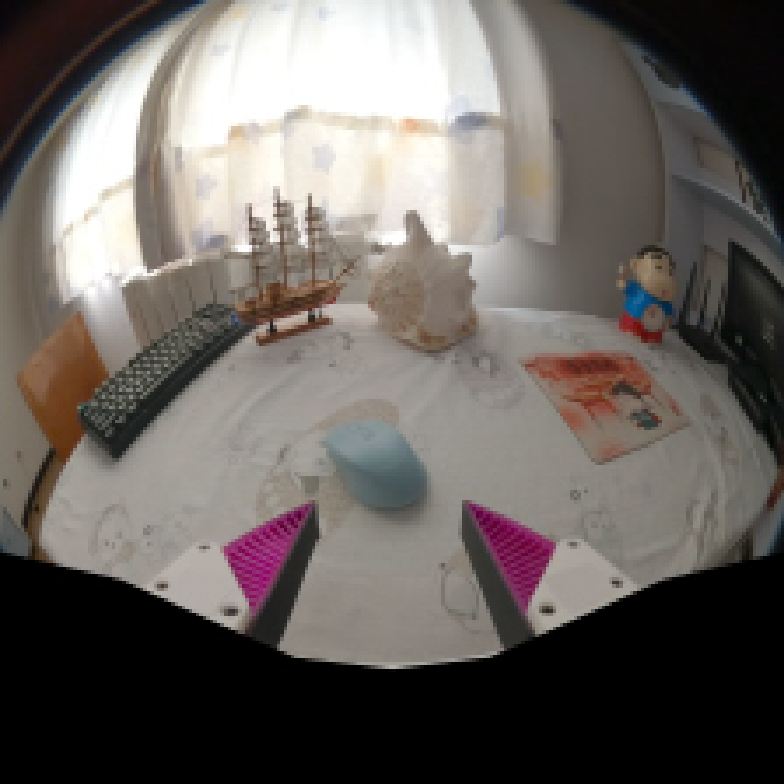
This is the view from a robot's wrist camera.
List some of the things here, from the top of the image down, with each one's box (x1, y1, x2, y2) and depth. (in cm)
- wooden model sailing ship: [234, 192, 357, 346], 43.0 cm
- large white seashell: [368, 210, 480, 350], 41.3 cm
- red illustrated mouse pad: [522, 354, 690, 462], 34.1 cm
- light blue computer mouse: [322, 420, 427, 511], 23.1 cm

